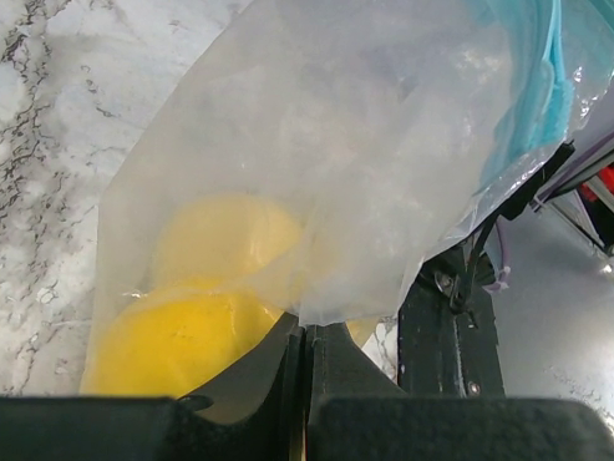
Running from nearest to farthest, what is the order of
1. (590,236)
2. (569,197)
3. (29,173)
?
(29,173), (590,236), (569,197)

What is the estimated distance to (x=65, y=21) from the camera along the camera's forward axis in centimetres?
33.0

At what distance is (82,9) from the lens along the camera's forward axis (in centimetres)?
34.8

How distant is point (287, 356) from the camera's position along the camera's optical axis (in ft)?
0.32

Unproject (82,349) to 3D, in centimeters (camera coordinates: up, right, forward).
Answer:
(-5.2, -9.7, 21.4)

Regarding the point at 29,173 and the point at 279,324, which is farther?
the point at 29,173

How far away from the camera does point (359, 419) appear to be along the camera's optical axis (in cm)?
3.2

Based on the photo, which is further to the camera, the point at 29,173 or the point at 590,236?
the point at 590,236

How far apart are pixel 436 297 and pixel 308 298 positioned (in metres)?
0.31

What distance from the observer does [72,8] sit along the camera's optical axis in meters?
0.34

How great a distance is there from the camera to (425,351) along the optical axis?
368 mm

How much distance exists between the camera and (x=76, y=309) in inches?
8.77

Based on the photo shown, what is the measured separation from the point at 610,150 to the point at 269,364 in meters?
0.80

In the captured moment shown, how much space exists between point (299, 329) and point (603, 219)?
151.5 centimetres

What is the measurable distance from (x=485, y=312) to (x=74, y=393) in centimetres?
37.4

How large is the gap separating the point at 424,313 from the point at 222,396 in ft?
1.12

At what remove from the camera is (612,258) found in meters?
0.90

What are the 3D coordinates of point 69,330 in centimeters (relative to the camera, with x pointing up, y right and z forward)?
(-4.4, -10.3, 21.5)

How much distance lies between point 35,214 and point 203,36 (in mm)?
253

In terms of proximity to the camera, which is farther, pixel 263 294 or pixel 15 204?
pixel 15 204

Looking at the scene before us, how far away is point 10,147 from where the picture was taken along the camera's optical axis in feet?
0.82

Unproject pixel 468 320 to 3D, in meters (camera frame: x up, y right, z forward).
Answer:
(-0.082, 0.147, 0.433)

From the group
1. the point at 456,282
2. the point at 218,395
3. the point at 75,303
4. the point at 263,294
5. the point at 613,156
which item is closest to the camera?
the point at 218,395
